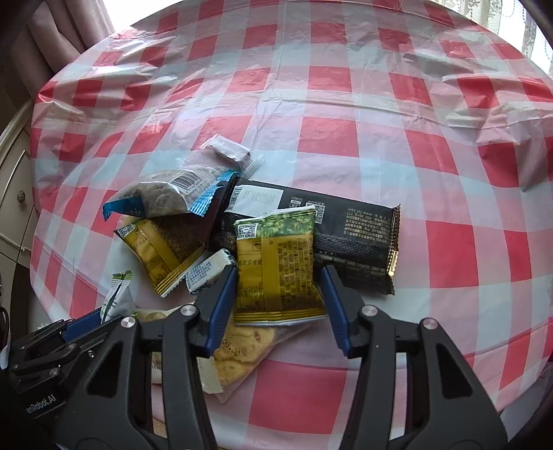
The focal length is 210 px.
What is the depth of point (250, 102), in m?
0.229
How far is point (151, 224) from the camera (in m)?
0.127
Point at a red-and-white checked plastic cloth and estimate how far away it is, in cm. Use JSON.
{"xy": [383, 102], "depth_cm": 20.5}
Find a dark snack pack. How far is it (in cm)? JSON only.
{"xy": [356, 235], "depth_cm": 12.8}
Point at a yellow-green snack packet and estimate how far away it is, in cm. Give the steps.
Position in the image: (277, 291)
Endpoints: (238, 270), (313, 263)
Span in pixels = √((313 − 238)² + (270 − 263)²) = 75 px
Physical span ≈ 4.1 cm
Depth = focal length × physical span / span in pixels = 210 × 4.1 / 75 = 11.5 cm
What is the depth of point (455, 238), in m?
0.130
